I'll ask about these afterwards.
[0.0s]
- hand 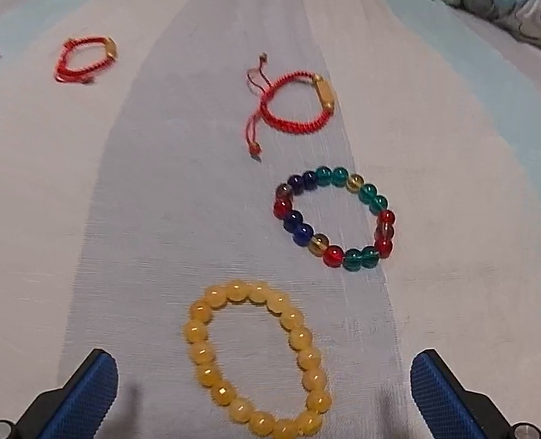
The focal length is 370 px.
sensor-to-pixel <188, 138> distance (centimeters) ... 21.9
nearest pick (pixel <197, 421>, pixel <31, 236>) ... pixel <197, 421>
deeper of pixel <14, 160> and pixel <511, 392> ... pixel <14, 160>
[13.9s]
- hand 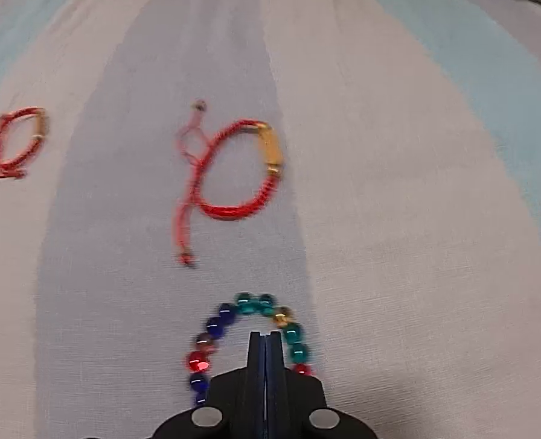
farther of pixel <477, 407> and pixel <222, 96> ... pixel <222, 96>
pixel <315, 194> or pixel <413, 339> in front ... pixel <413, 339>
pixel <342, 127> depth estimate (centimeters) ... 23.8
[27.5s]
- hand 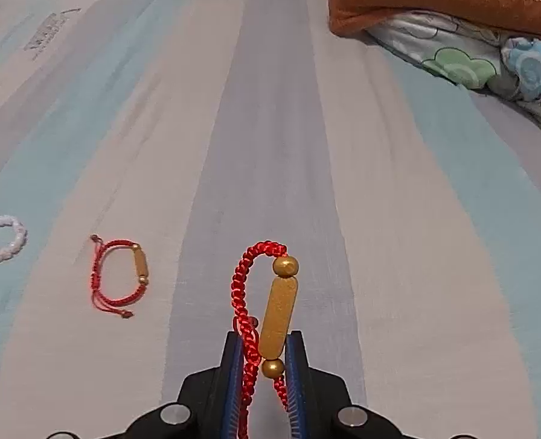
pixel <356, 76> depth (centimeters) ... 60.4
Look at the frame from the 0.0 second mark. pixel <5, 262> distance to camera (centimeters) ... 15.5
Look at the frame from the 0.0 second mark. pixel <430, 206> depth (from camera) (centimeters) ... 20.9
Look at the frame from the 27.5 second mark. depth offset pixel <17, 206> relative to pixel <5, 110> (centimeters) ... -17.4
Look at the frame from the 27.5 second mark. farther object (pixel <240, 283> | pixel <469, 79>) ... pixel <469, 79>
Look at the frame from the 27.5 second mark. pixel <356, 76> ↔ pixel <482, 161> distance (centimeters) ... 26.6
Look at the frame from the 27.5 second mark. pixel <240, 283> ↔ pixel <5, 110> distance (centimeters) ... 67.0
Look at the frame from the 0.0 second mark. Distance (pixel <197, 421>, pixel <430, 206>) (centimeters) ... 17.3
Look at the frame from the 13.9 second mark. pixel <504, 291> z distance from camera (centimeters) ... 17.2
